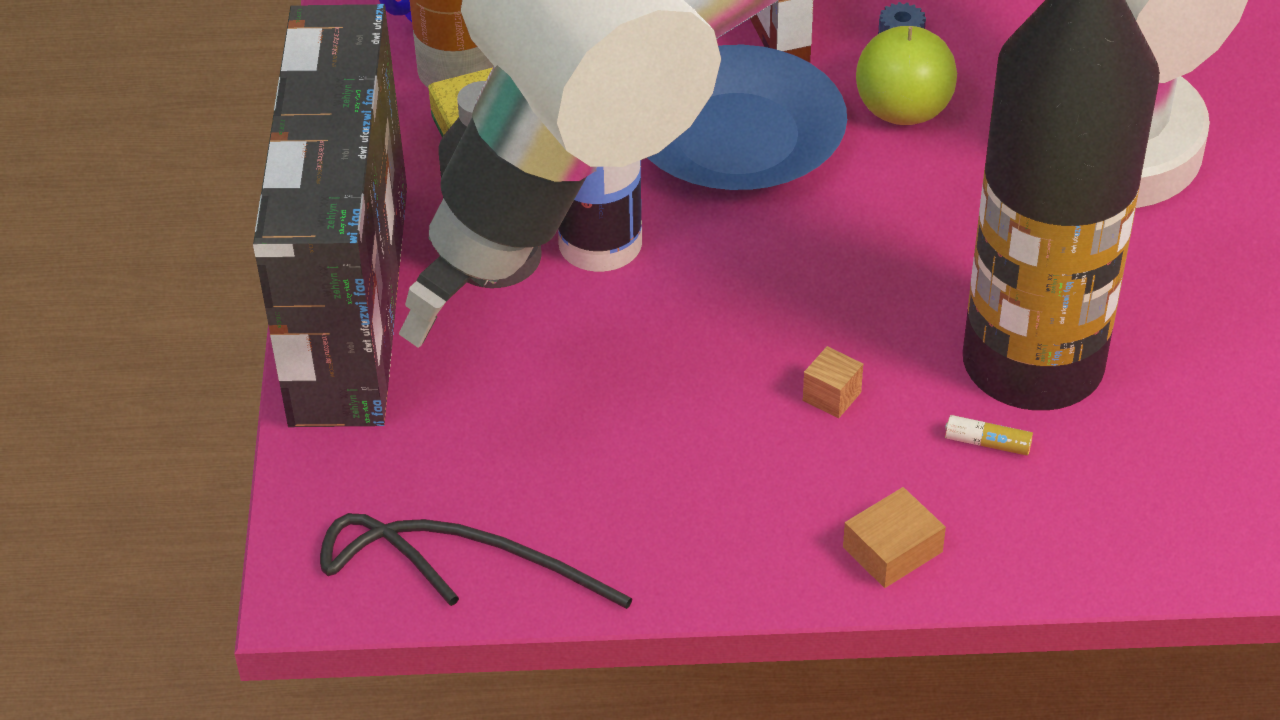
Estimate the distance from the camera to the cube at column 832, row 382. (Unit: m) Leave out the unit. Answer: 1.42
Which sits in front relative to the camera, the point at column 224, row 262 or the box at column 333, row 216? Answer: box at column 333, row 216
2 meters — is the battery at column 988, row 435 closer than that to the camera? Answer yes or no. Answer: yes
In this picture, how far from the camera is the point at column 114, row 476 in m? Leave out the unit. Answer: 2.56
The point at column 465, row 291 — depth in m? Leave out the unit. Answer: 1.52
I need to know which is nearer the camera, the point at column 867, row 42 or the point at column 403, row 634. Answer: point at column 403, row 634
